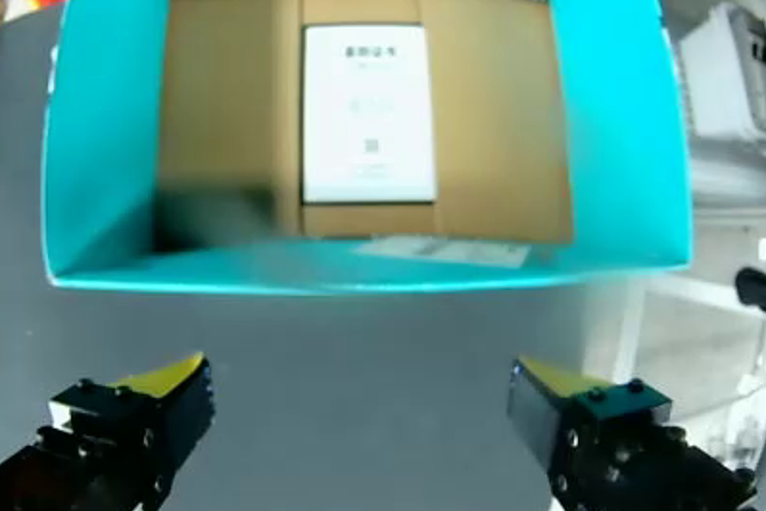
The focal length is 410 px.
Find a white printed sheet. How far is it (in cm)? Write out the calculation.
Position in the image: (369, 116)
Opposite edges: (304, 114), (430, 114)
Span in the image = 430 − 304 = 126 px
Actual span ≈ 11.1 cm
Distance = focal length × actual span / span in the image = 410 × 11.1 / 126 = 36.1 cm
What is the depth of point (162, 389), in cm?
8.8
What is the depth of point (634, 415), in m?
0.07
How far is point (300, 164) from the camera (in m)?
0.34
